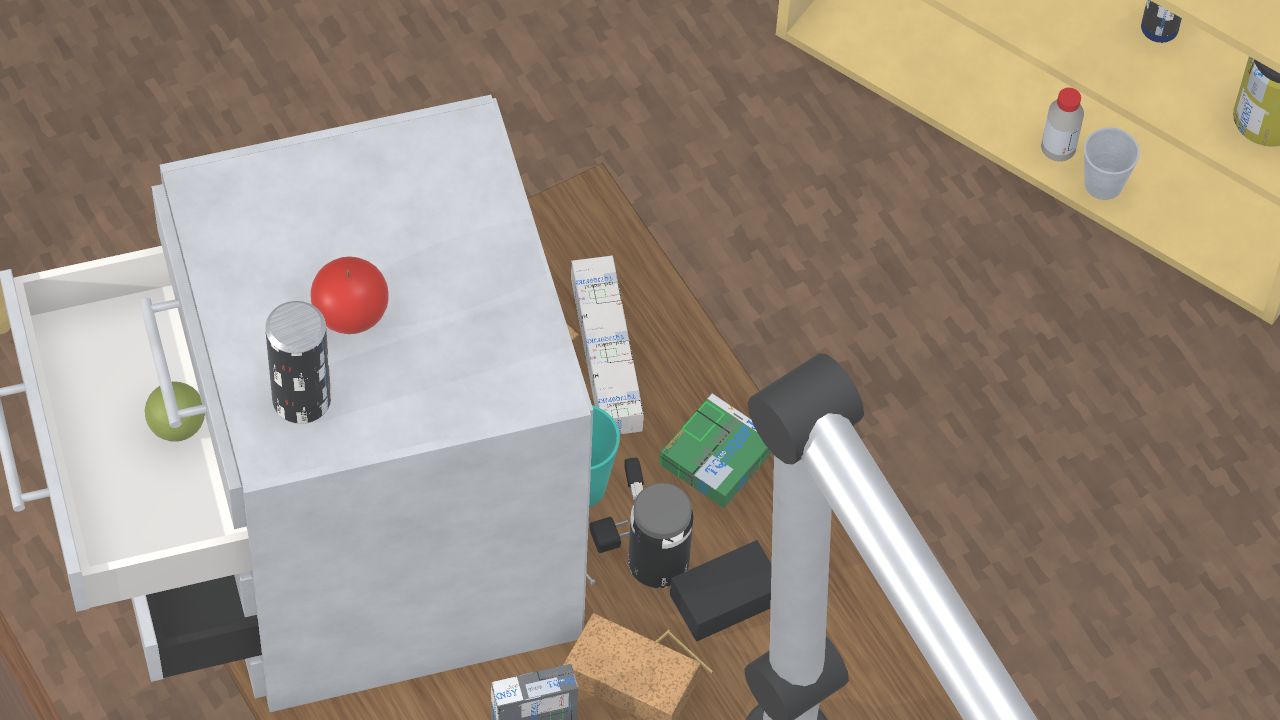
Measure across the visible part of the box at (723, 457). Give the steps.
Actual size ≈ 8.8 cm
Edge pixels: (685, 424), (748, 478)
Size in pixels = √((748 - 685)² + (478 - 424)²) = 83 px
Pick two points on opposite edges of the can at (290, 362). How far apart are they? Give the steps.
Actual size ≈ 5.2 cm
Edge pixels: (269, 365), (328, 359)
Size in pixels = √((328 - 269)² + (365 - 359)²) = 59 px
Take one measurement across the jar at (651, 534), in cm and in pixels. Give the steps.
Actual size ≈ 6.0 cm
Edge pixels: (630, 533), (691, 537)
Size in pixels = √((691 - 630)² + (537 - 533)²) = 61 px
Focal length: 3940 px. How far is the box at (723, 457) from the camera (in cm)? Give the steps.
Distance = focal length × actual size / size in pixels = 3940 × 8.8 / 83 = 417.7 cm
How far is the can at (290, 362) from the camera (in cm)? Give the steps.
Distance = focal length × actual size / size in pixels = 3940 × 5.2 / 59 = 347.3 cm
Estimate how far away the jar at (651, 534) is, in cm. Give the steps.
Distance = focal length × actual size / size in pixels = 3940 × 6.0 / 61 = 387.5 cm
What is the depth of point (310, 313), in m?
3.452
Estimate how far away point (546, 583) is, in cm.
382.9
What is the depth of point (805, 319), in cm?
507.5
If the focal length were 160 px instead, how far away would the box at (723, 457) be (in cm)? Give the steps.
Distance = focal length × actual size / size in pixels = 160 × 8.8 / 83 = 17.0 cm
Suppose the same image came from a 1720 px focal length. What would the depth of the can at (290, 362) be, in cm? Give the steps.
Distance = focal length × actual size / size in pixels = 1720 × 5.2 / 59 = 151.6 cm
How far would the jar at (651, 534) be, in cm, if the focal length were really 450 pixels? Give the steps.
Distance = focal length × actual size / size in pixels = 450 × 6.0 / 61 = 44.3 cm
